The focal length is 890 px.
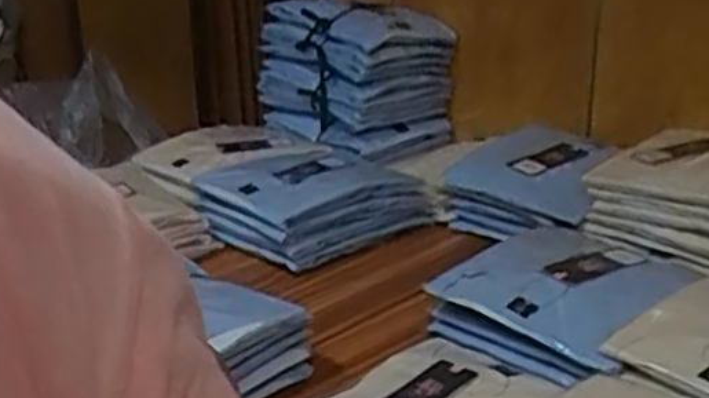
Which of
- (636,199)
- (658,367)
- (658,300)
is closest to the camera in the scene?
(658,367)

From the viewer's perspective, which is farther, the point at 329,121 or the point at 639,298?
the point at 329,121

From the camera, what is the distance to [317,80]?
57.77 inches

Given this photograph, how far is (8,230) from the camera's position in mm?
186

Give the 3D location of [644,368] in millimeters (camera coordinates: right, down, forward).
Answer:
(253, 148, 787)

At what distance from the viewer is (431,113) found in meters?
1.49

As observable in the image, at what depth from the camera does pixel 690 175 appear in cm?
101.9

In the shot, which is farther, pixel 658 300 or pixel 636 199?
pixel 636 199

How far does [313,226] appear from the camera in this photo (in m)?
1.14

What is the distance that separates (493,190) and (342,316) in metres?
0.31

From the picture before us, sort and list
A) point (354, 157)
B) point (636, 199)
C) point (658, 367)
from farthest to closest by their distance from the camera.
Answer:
point (354, 157) > point (636, 199) > point (658, 367)

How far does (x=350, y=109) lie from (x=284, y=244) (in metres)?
0.42

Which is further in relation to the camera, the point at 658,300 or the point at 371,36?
the point at 371,36

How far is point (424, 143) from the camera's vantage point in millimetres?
1505

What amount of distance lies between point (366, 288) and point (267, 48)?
622 millimetres

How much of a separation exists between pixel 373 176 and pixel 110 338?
3.420ft

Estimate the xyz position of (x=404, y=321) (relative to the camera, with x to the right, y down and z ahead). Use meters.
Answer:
(0.056, 0.139, 1.012)

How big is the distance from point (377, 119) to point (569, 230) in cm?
40.9

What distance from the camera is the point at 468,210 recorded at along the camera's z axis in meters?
1.25

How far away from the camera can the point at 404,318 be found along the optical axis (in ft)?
3.33

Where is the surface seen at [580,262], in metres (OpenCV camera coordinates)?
(0.243, 0.068, 0.972)

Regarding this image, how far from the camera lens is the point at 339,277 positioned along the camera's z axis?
1116mm

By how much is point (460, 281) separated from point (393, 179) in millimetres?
350
